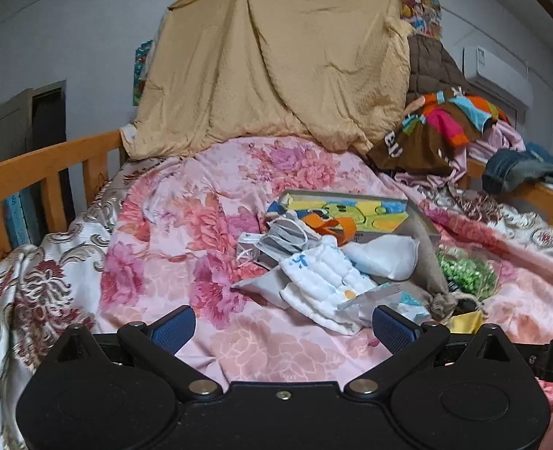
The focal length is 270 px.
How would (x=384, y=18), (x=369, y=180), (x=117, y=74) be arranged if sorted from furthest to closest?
(x=117, y=74) > (x=384, y=18) > (x=369, y=180)

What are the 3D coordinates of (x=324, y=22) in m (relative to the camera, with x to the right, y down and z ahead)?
(0.237, -1.059, 1.122)

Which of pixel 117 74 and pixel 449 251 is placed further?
pixel 117 74

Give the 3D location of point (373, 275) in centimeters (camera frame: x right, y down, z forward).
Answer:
(13.4, 6.9, 35.5)

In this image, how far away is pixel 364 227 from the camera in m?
0.603

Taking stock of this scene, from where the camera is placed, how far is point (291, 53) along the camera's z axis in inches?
43.68

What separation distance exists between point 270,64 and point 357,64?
16.17 inches

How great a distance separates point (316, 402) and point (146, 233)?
367 mm

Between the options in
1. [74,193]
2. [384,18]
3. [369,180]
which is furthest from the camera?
[74,193]

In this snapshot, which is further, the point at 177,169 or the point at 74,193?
the point at 74,193

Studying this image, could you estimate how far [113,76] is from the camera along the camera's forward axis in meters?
1.153

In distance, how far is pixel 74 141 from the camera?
472 mm

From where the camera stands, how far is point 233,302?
29.4 cm

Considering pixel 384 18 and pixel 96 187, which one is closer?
pixel 96 187

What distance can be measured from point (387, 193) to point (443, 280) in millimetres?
558

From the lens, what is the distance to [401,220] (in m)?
0.644

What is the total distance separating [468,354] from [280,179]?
823 mm

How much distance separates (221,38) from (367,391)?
139.5 cm

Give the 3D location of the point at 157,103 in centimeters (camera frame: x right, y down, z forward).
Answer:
(-53.2, -54.9, 106.3)

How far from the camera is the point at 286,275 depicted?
1.053ft

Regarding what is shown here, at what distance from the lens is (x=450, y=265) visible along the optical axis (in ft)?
1.245

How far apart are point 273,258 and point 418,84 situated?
39.72 inches

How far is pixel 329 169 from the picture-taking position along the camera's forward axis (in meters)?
0.922
